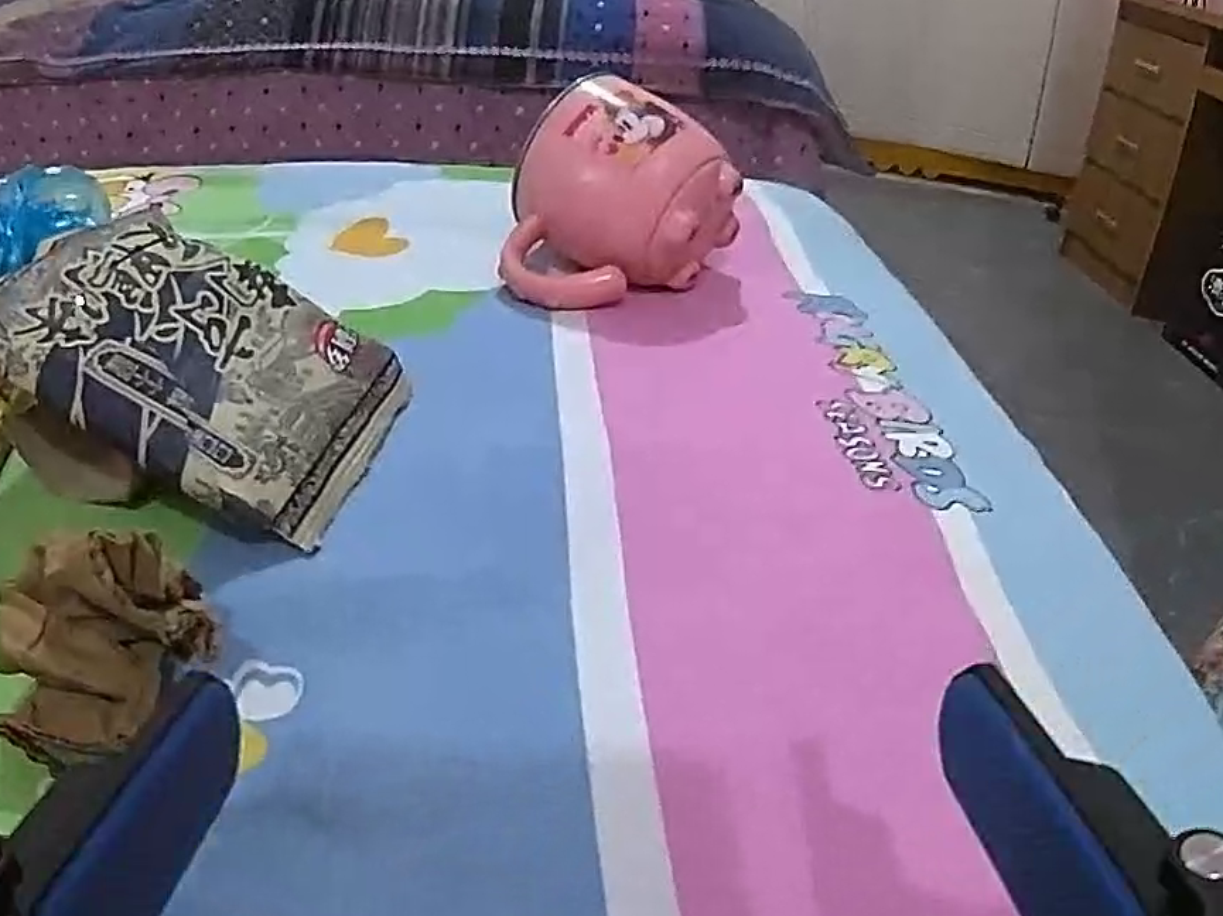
Do you think the tipped pink mug @ (632, 192) is narrow enough for the gripper fingers if they open to 6 centimeters? Write 1 for yes and 0 for no. -> 0
Would a person carrying the crumpled brown paper @ (95, 638) over to the tipped pink mug @ (632, 192) have to move it toward the right or the left side of the photo? -> right
Relative to the printed packet @ (187, 369), is the tipped pink mug @ (632, 192) farther from or closer to the camera? -> farther
Which way along the image's horizontal axis does the tipped pink mug @ (632, 192) need to go to meet the printed packet @ (187, 369)? Reply with left or right. -> left
To end up at the crumpled brown paper @ (95, 638), does the tipped pink mug @ (632, 192) have to move farther from the camera or closer to it? -> closer
With respect to the printed packet @ (187, 369), does the tipped pink mug @ (632, 192) appear down or up in the frame? -> up
